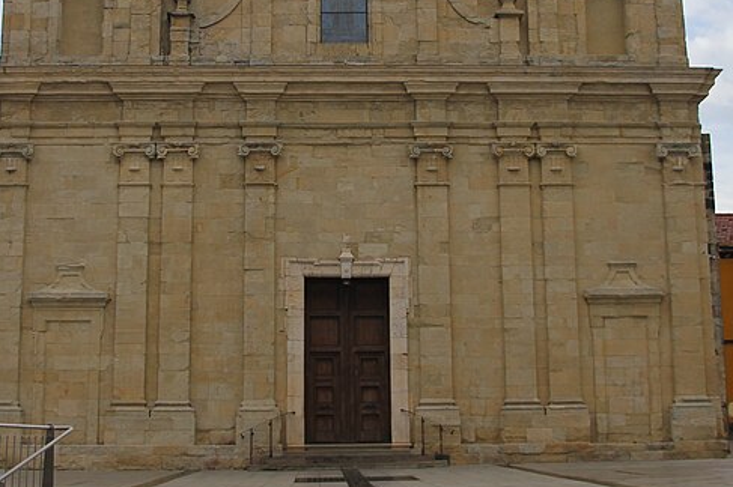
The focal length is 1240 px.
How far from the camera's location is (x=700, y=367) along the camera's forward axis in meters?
23.4

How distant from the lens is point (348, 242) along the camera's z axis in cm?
2355

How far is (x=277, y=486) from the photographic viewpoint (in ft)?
59.9

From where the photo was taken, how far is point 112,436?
2252 centimetres

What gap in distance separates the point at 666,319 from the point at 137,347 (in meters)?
9.83

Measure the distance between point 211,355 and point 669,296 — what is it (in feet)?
28.3

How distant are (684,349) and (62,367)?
37.7 feet

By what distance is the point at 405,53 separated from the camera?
2417cm

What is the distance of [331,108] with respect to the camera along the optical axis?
23.9 m

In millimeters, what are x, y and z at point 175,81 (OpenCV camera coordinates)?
(-3660, -3098, 23580)

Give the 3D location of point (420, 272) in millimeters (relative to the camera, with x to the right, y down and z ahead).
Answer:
(1010, 534, 23404)

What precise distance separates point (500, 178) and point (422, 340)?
3.45 meters

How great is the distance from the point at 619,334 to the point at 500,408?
8.68 ft

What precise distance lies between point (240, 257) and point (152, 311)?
6.21ft

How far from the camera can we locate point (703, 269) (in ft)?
77.9

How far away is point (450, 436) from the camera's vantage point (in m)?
22.8

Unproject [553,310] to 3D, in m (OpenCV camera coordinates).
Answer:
(3.47, 1.23, 23.39)

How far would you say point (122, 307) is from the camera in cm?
2306
